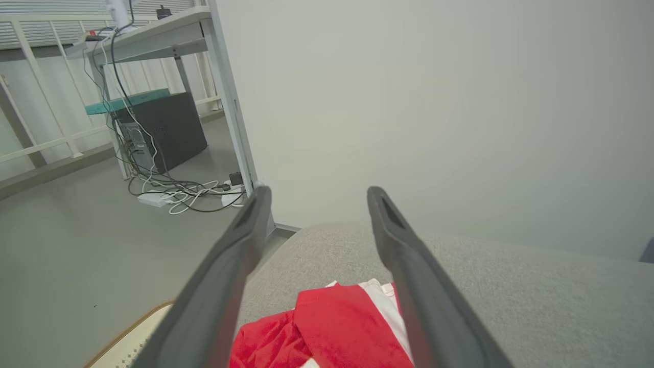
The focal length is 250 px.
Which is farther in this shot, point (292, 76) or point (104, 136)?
point (104, 136)

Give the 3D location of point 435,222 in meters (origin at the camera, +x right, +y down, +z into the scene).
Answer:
(0.283, 0.117, 0.649)

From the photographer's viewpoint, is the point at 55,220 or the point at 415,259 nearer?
the point at 415,259

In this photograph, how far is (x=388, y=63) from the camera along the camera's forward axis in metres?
0.527

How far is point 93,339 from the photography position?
0.671 m

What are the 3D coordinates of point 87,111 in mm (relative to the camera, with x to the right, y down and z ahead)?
(-1430, -396, 1441)

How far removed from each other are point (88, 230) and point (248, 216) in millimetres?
1630

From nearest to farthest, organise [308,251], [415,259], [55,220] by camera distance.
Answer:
[415,259] < [308,251] < [55,220]

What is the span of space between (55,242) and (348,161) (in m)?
1.493

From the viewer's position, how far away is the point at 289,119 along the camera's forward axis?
0.700 m

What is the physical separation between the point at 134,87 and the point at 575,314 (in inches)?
130.87

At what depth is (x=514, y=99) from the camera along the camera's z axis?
0.460 meters

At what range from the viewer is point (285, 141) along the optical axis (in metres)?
0.743

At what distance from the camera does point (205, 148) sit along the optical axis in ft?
6.429

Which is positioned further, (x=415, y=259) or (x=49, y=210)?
(x=49, y=210)

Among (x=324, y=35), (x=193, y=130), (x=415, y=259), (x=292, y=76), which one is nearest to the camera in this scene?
(x=415, y=259)

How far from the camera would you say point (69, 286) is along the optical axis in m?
0.867

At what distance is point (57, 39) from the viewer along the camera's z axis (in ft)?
6.231

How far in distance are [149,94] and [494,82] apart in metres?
1.888

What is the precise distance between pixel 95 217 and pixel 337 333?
167.9 cm

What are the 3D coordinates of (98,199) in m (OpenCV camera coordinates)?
(-1.426, 0.137, 1.521)

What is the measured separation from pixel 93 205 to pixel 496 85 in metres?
2.033

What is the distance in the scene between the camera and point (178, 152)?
5.733 feet
